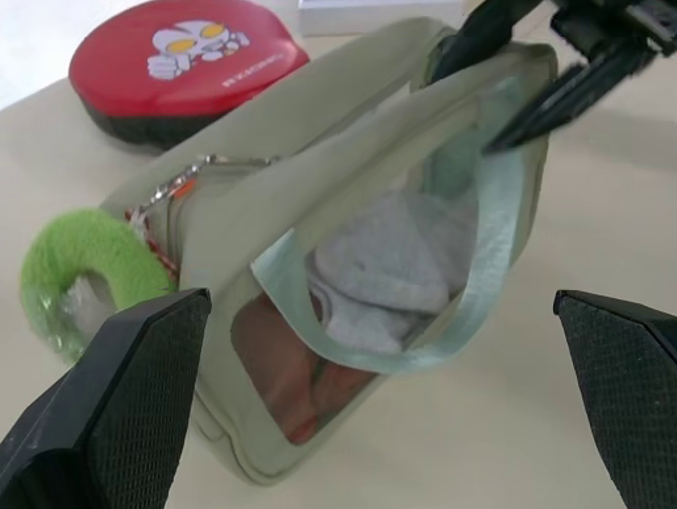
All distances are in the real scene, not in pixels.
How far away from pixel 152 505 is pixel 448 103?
20.0 cm

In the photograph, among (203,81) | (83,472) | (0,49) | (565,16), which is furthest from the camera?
(0,49)

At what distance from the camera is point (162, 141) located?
0.435 metres

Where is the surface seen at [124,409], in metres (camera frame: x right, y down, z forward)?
(-0.027, 0.020, 0.065)

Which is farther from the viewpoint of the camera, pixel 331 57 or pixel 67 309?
pixel 331 57

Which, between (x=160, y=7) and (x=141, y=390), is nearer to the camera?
(x=141, y=390)

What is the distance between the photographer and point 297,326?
205mm

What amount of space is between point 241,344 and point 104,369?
5.62 inches

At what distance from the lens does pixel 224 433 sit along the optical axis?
21.3cm

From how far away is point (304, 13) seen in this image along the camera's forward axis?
59.6 cm

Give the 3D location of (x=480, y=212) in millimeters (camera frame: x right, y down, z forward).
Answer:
(77, -22, 286)

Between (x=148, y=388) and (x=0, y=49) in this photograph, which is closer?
(x=148, y=388)

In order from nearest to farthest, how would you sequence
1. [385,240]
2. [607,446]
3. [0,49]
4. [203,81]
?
[607,446] → [385,240] → [203,81] → [0,49]

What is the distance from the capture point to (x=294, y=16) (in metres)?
0.651

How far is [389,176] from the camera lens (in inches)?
8.73

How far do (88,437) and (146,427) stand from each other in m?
0.014

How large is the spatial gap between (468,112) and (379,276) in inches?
3.85

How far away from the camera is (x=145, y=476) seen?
0.070m

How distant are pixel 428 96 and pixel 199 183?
0.340ft

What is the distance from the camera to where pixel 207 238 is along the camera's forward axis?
7.25 inches

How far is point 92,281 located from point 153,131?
27.1 cm

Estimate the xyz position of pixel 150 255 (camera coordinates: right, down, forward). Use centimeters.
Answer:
(-6.6, 0.0, 18.4)

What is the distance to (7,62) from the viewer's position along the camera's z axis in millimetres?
737
